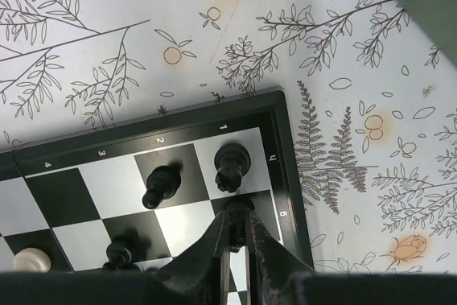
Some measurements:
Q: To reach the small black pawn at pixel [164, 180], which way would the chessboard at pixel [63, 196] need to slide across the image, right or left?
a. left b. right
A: b
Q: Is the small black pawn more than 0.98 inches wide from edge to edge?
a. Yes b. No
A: b
